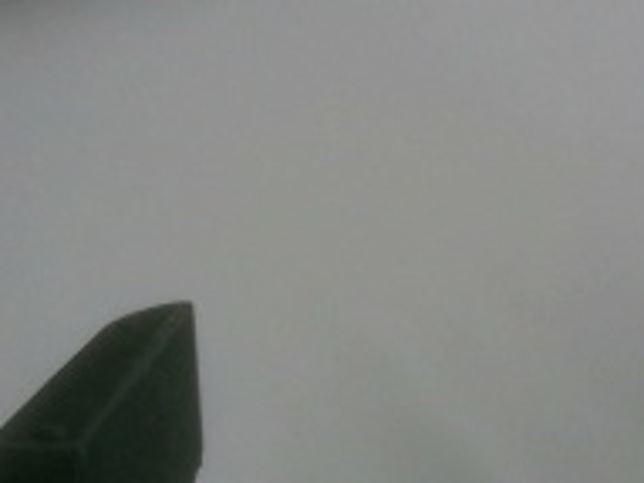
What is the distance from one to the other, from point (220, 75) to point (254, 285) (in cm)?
11.5

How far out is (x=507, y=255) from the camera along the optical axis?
244mm

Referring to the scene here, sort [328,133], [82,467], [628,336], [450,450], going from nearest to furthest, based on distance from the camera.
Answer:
[82,467], [450,450], [628,336], [328,133]

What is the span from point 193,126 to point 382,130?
0.245ft

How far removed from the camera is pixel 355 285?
0.787 ft

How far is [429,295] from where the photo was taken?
0.772ft

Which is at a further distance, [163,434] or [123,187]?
[123,187]

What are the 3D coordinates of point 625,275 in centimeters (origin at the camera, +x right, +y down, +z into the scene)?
(10.1, 1.1, 23.5)

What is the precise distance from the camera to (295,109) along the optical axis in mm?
301

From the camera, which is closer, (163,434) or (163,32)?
(163,434)

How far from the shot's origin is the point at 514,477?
0.192 metres

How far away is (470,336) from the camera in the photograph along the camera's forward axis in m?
0.224

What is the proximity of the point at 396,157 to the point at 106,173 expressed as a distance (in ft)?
0.357

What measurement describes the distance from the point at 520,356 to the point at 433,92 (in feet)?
0.424

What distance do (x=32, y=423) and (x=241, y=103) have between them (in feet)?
0.806

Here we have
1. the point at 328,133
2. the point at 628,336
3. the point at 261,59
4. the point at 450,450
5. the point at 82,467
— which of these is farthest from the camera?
the point at 261,59

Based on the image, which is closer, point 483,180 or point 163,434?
point 163,434

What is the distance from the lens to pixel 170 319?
0.314 ft

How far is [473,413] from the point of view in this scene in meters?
0.206

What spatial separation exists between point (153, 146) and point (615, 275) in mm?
177

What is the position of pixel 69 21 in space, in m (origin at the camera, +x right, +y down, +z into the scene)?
(-0.114, -0.099, 0.352)

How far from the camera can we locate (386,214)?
26.1 centimetres

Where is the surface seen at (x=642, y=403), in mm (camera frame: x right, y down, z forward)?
(93, 47, 204)
